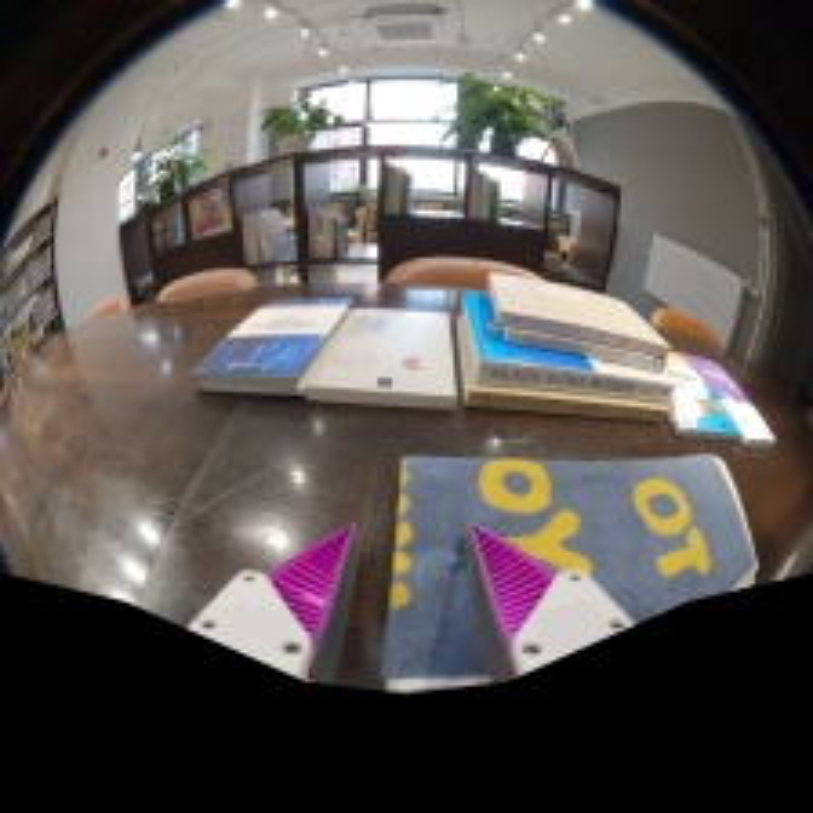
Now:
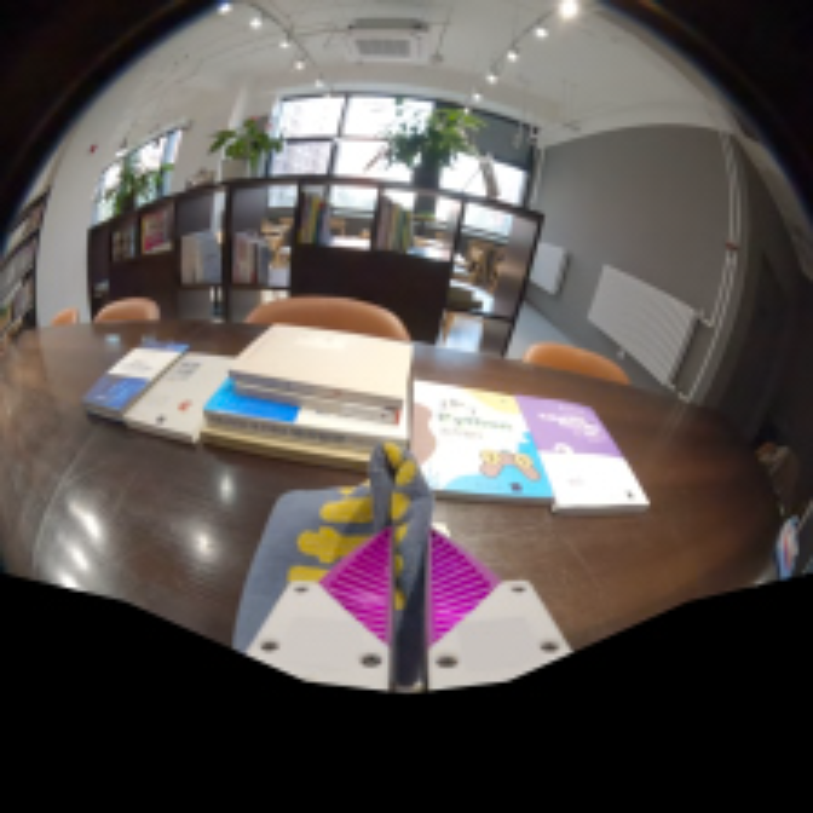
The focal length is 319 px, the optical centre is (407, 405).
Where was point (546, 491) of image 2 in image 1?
[737, 430]
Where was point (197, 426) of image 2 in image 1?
[452, 386]
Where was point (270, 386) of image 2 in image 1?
[554, 332]
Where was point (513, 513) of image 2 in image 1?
[727, 448]
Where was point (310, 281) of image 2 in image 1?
[401, 253]
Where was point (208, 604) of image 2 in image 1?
hidden
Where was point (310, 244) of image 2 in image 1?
[398, 215]
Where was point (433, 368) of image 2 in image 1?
hidden
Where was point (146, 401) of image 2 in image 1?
[334, 362]
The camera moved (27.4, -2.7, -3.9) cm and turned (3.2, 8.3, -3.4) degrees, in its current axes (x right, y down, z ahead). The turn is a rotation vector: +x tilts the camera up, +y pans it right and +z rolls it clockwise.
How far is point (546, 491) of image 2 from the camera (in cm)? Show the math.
Match in image 1: (737, 430)
Lens distortion: too large to triangulate
Depth ≈ 36.1 cm
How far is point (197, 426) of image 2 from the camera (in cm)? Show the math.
Match in image 1: (452, 386)
Lens distortion: too large to triangulate
Depth ≈ 34.8 cm
